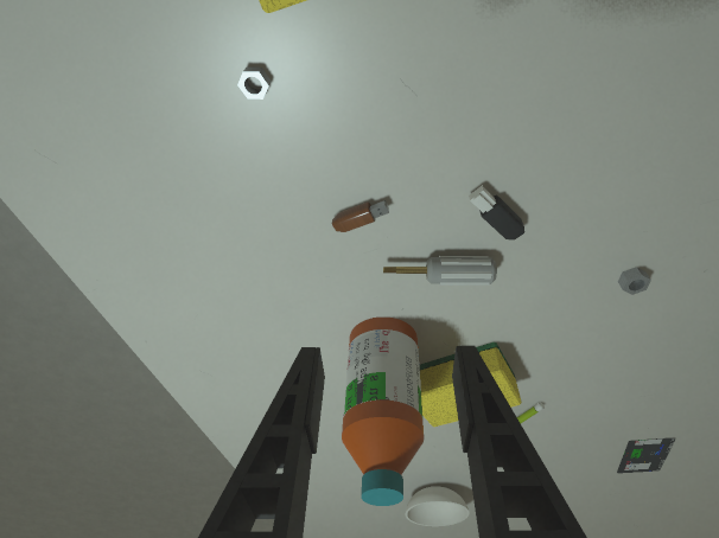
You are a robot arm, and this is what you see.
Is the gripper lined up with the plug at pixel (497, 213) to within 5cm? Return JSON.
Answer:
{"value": false}
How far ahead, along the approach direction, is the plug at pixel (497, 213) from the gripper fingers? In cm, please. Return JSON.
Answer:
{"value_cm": 17.9}
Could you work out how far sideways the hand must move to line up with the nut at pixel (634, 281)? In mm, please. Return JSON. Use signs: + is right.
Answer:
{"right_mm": 208}
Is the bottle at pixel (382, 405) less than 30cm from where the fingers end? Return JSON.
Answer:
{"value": true}
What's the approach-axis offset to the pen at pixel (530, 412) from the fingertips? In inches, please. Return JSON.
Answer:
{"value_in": 7.3}
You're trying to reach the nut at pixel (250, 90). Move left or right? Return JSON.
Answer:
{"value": "left"}
